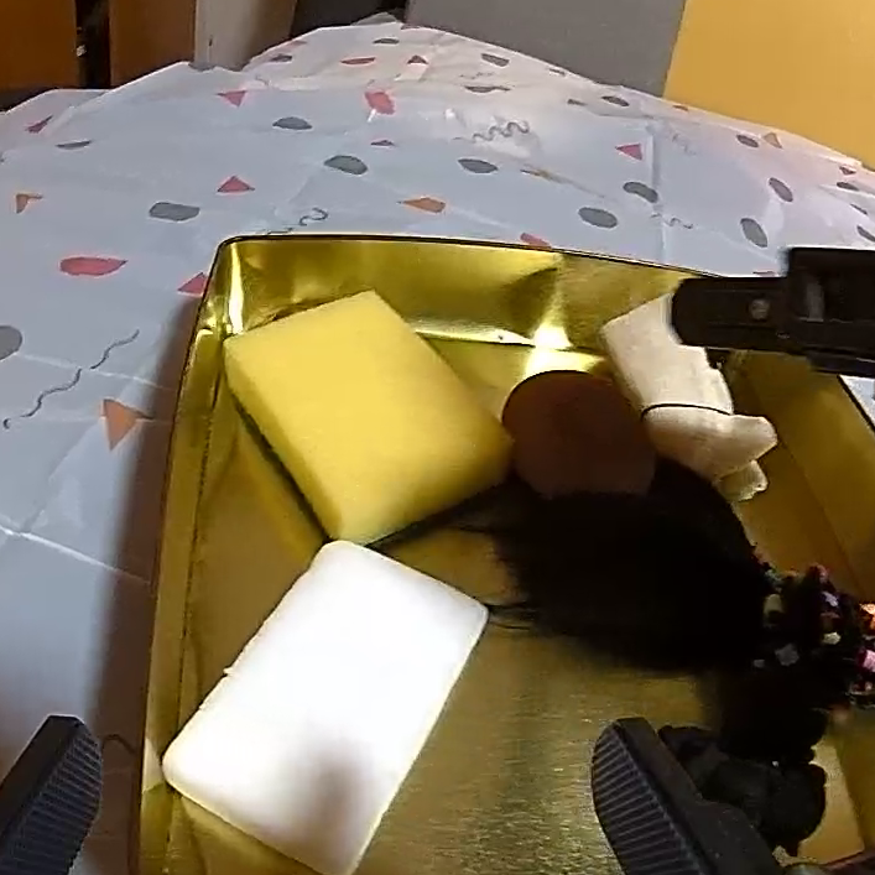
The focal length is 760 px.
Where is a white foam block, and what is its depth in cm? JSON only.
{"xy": [310, 735], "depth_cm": 19.7}
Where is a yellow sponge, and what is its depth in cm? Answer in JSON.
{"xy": [371, 423], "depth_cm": 26.3}
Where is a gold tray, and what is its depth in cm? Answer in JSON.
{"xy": [488, 837], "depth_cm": 20.0}
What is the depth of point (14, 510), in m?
0.265
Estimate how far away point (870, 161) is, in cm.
77.8
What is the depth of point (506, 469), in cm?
26.9
